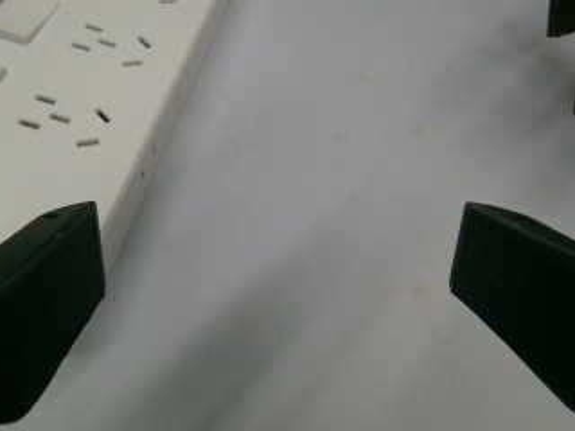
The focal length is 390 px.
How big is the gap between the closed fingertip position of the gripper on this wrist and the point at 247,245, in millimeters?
54

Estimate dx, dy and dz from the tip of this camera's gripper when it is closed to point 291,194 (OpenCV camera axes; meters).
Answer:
(0.002, -0.011, 0.066)

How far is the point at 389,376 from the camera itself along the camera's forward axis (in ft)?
0.503

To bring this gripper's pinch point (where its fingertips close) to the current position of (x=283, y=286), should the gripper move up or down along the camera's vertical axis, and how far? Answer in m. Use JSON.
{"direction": "down", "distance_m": 0.027}

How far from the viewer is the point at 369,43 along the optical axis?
23.7 centimetres

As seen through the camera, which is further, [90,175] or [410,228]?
[410,228]

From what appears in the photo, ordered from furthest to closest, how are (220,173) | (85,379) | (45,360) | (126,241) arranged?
(220,173)
(126,241)
(85,379)
(45,360)

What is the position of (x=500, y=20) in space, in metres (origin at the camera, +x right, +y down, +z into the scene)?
(0.145, -0.134, 0.280)

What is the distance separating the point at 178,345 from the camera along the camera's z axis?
0.455 ft

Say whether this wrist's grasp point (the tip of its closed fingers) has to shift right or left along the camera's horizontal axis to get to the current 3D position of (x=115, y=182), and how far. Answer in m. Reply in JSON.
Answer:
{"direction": "left", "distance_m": 0.060}

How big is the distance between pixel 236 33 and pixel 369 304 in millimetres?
160

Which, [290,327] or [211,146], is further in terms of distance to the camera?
[211,146]

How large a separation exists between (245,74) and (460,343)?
16.2cm

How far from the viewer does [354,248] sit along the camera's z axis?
17.4 centimetres

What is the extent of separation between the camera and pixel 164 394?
0.429 ft

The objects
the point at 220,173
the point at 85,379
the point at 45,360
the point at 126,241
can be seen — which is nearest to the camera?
the point at 45,360

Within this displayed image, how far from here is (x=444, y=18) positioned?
266 millimetres

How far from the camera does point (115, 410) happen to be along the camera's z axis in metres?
0.125

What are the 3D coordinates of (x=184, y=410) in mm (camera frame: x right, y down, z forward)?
(-35, 67, 130)

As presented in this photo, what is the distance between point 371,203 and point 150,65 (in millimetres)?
116

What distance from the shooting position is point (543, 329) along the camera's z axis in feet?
0.259

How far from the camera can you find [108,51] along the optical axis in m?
0.159

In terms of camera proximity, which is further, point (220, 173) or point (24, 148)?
point (220, 173)

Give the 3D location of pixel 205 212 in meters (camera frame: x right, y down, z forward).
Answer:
(-0.035, -0.001, 0.164)

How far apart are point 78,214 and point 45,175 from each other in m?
0.064

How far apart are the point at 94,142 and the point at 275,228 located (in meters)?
0.080

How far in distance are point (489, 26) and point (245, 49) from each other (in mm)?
175
